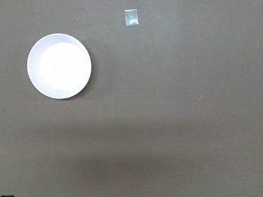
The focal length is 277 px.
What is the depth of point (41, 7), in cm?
53.7
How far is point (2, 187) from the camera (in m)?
0.59
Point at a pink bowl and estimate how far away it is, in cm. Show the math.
Pixel: (60, 65)
Edges: (59, 33), (59, 99)
Size in the image = 99 - 33 = 66 px
Physical size ≈ 12.7 cm
Distance = focal length · physical size / size in the image = 277 · 12.7 / 66 = 53.3 cm
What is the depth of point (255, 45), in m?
0.53
